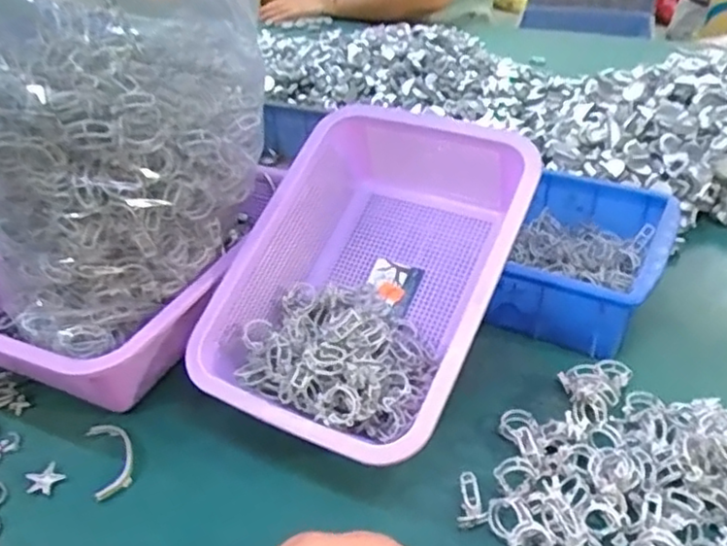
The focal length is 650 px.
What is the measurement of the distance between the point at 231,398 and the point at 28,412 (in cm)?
17.6

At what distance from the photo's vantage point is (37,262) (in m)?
0.45

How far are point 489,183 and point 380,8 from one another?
0.74m

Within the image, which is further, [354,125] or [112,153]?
[354,125]

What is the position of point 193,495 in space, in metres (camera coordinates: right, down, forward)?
(-0.115, 0.151, 0.443)

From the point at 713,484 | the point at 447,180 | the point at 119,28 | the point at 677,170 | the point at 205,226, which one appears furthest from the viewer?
the point at 677,170

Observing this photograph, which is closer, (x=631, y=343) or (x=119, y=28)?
(x=119, y=28)

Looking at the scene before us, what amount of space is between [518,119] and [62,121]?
24.98 inches

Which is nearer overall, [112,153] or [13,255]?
[112,153]

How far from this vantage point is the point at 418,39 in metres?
0.95

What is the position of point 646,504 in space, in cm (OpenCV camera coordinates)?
(17.1, 14.0, 39.5)

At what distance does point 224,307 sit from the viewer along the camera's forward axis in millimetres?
494

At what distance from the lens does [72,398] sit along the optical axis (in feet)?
1.65

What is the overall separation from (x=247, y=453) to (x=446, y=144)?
28.0cm

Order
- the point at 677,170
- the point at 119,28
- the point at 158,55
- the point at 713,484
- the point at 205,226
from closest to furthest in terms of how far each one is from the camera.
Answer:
1. the point at 119,28
2. the point at 713,484
3. the point at 158,55
4. the point at 205,226
5. the point at 677,170

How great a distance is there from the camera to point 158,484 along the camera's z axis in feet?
1.48

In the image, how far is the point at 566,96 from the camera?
34.54 inches

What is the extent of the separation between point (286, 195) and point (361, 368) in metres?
0.17

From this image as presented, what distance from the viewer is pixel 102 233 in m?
0.43

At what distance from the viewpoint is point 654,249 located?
539 millimetres

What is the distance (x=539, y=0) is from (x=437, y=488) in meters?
2.58

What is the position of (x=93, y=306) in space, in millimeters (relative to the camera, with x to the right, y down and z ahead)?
(-194, 24, 468)

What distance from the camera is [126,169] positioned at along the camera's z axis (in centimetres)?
41.2
